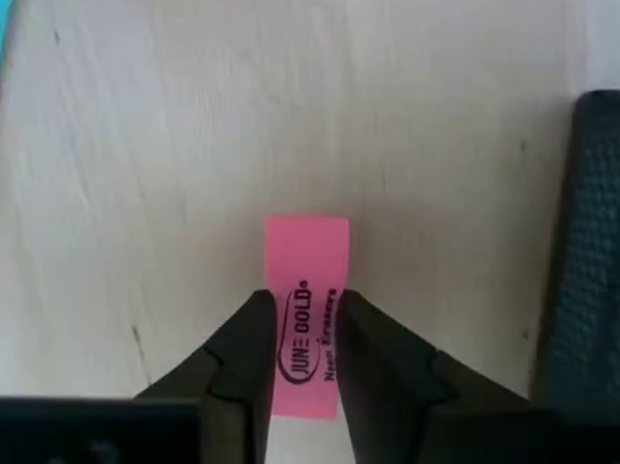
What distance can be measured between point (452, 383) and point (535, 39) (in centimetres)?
8.3

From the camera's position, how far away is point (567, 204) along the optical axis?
113 mm

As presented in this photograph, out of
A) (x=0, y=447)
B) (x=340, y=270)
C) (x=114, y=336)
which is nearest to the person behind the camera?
(x=0, y=447)

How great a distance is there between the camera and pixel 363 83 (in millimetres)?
110

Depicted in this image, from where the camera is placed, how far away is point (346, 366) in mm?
89

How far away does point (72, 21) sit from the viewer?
0.108 m

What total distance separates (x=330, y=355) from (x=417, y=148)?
5.3 cm

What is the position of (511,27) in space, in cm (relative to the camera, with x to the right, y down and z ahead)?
(4.5, -4.6, 10.7)

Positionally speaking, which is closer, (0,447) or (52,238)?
(0,447)

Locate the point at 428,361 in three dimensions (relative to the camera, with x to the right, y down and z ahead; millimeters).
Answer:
(18, 20, 73)

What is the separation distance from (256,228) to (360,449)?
0.058 meters

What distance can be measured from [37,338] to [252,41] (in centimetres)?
10.3

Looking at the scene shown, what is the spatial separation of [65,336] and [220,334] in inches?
2.88

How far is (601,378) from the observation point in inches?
3.89

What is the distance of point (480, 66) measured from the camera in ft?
0.356

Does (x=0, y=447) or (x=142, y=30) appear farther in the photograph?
(x=142, y=30)

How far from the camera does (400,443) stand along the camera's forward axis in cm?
6.6

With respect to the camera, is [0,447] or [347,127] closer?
[0,447]

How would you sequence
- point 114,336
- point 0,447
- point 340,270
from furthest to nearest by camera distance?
1. point 114,336
2. point 340,270
3. point 0,447

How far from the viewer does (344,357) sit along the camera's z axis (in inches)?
3.55

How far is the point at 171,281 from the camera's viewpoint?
0.395 feet

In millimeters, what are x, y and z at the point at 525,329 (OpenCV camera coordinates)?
(54, 25, 121)
